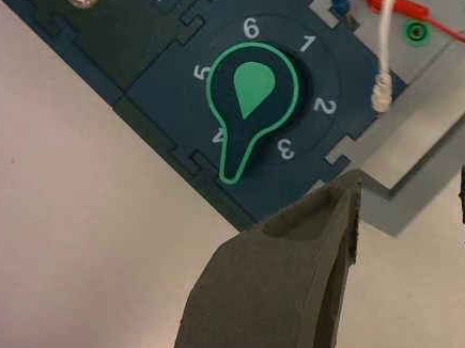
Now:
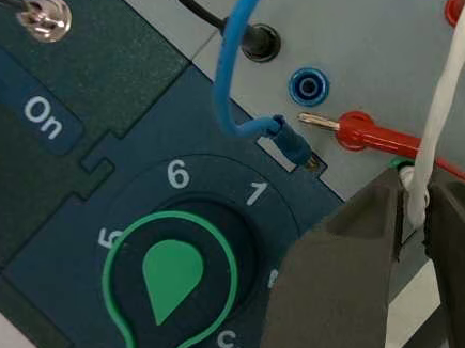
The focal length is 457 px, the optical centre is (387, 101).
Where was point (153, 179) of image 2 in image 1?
[233, 31]
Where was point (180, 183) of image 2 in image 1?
[252, 34]
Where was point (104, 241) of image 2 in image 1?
[197, 74]
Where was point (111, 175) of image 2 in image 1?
[203, 27]
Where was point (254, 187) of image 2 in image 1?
[306, 39]
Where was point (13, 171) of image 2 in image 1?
[131, 23]
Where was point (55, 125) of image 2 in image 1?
out of view
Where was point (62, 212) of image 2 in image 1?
[167, 53]
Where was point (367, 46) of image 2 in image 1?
out of view
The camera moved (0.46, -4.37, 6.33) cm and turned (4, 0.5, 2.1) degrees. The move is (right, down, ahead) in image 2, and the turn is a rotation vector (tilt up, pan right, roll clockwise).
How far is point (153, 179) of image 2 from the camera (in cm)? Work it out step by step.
Match in image 1: (233, 31)
Lens distortion: small
With the camera's turn undone = (233, 31) rotated by (-4, -0.5, -2.1) degrees = (228, 69)
Shift in y = 69 - 179 = -110 px
Pixels from centre = 69 - 101 = -32 px
Depth = (focal length * move down - pixels from centre * move ahead) / shift = (457 * (-4.37) - (-32) * 6.33) / (-110) = (-1997.09 - (-202.56)) / (-110) = -1794.53 / (-110) = 16.3 cm
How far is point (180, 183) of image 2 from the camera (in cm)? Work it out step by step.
Match in image 1: (252, 34)
Lens distortion: small
With the camera's turn undone = (252, 34) rotated by (-4, -0.5, -2.1) degrees = (247, 71)
Shift in y = 71 - 183 = -112 px
Pixels from centre = 71 - 101 = -30 px
Depth = (focal length * move down - pixels from centre * move ahead) / shift = (457 * (-4.37) - (-30) * 6.33) / (-112) = (-1997.09 - (-189.9)) / (-112) = -1807.19 / (-112) = 16.1 cm
